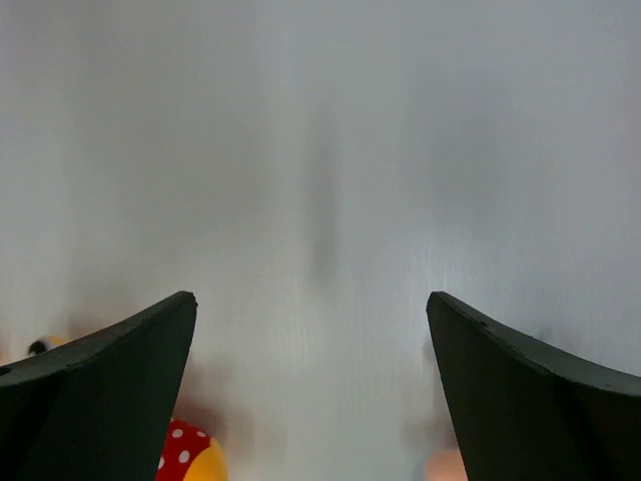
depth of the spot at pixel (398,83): 0.335 m
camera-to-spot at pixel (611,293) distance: 0.327 m
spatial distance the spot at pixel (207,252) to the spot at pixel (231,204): 0.048 m
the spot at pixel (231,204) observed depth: 0.350 m
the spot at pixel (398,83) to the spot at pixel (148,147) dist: 0.229 m
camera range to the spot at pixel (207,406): 0.358 m
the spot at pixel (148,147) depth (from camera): 0.354 m
